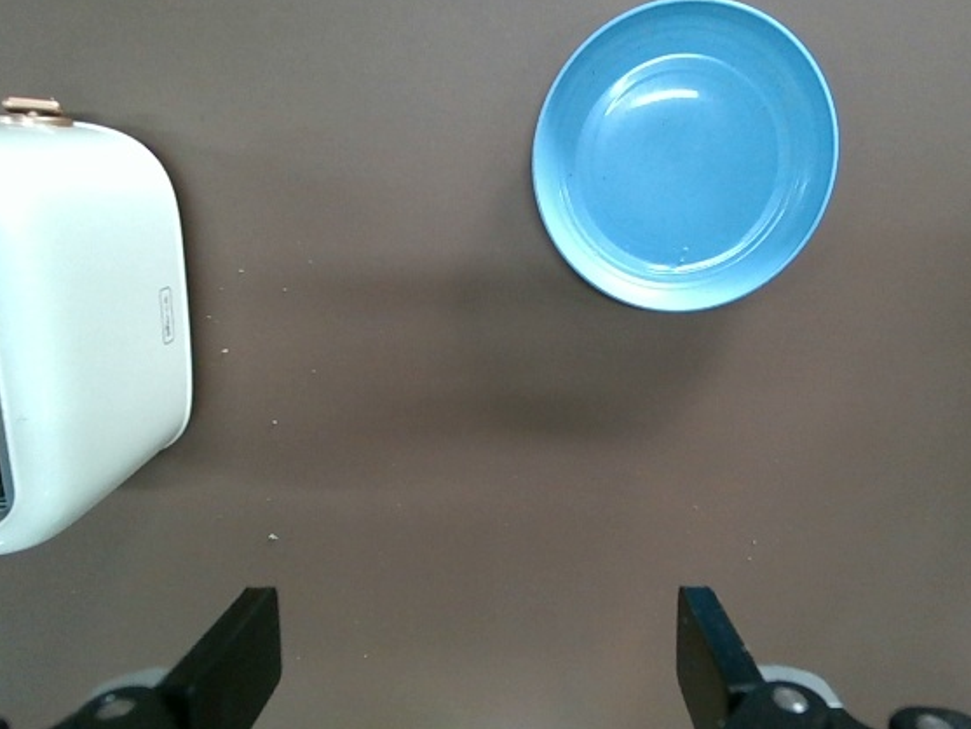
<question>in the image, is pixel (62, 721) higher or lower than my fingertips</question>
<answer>In the image, pixel (62, 721) appears lower than the fingertips.</answer>
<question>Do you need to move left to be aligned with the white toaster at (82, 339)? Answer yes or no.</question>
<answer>Yes</answer>
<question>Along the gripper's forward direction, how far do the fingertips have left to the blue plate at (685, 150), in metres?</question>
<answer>About 0.304 m along the axis.</answer>
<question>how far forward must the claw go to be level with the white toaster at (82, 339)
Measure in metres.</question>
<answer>0.197 m.</answer>
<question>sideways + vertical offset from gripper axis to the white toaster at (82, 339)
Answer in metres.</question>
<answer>You'd move 0.225 m left and 0.049 m up.</answer>
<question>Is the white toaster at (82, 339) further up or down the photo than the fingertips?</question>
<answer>In the photo, the white toaster at (82, 339) appears further up.</answer>
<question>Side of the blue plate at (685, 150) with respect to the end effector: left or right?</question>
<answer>Right, as far as I can tell.</answer>
